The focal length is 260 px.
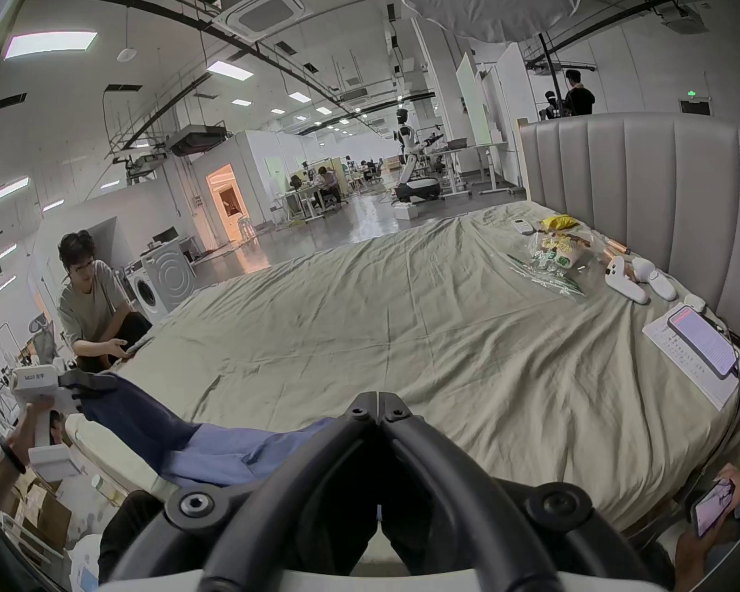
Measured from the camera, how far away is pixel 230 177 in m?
6.49

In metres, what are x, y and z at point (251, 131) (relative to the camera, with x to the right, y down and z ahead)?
(-3.412, -4.590, 6.016)

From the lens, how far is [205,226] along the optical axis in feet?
22.21

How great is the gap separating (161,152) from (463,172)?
824.2 centimetres

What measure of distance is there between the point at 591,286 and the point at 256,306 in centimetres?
97.0

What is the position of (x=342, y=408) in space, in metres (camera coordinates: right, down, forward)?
(-0.044, 0.179, 0.395)

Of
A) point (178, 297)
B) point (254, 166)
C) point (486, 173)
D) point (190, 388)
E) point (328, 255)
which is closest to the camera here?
point (190, 388)

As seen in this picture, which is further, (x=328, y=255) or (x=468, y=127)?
(x=468, y=127)

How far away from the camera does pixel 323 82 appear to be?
20.165 ft

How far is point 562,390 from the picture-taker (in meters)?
0.28

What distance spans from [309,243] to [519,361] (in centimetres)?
377.8

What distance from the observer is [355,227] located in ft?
12.22

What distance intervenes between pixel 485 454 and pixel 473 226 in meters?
0.84

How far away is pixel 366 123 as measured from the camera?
639.4 cm

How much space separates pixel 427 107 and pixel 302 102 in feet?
11.96

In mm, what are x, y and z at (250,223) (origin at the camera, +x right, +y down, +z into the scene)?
(-3312, -1976, 6642)

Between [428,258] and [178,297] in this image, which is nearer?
[428,258]

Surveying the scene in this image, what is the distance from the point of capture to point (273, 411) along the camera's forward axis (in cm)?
42.3

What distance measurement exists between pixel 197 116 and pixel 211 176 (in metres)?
1.92

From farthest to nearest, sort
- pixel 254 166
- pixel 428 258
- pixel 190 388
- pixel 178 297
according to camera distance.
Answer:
pixel 254 166 > pixel 178 297 > pixel 428 258 > pixel 190 388

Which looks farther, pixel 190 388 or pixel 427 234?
pixel 427 234

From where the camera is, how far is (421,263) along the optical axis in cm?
77.8

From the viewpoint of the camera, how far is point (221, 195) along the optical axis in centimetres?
672.1
